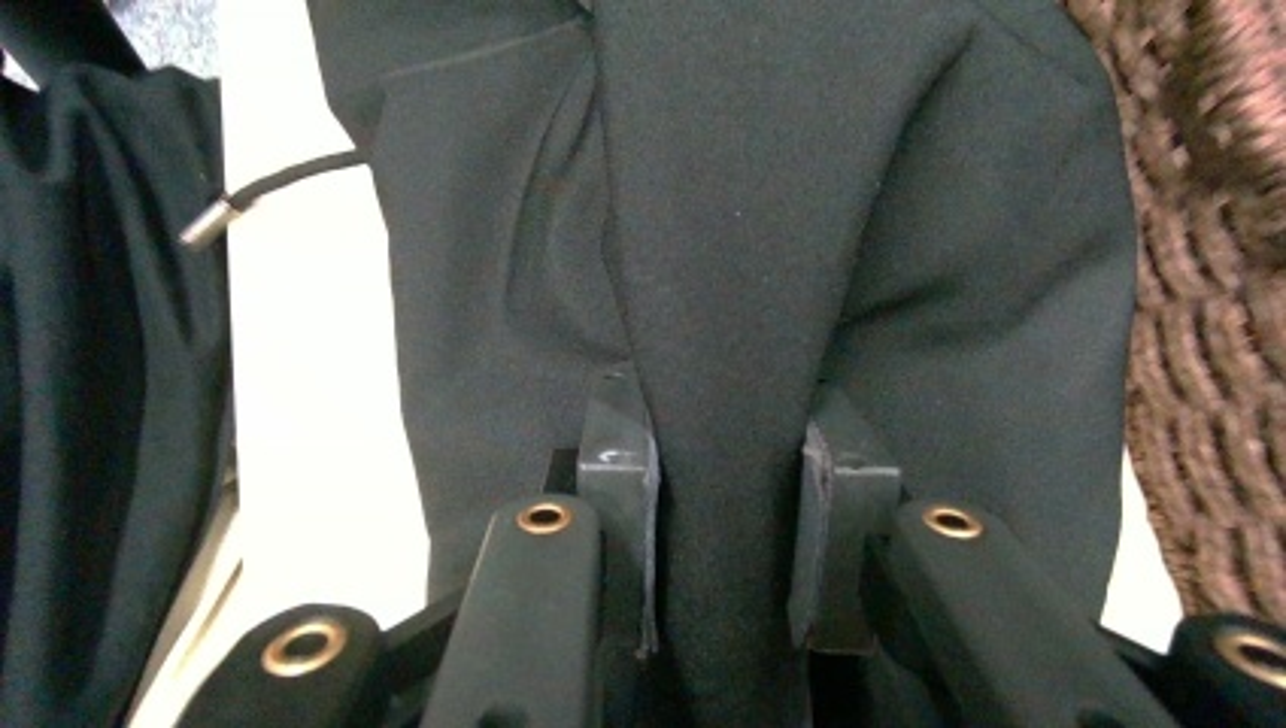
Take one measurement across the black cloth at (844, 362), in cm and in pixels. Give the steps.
Actual size ≈ 14.1 cm
Opposite edges: (401, 362), (1123, 362)
Size in the image = 1123 - 401 = 722 px
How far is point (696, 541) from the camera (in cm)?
7.7
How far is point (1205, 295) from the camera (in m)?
0.155
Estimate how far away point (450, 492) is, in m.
0.141
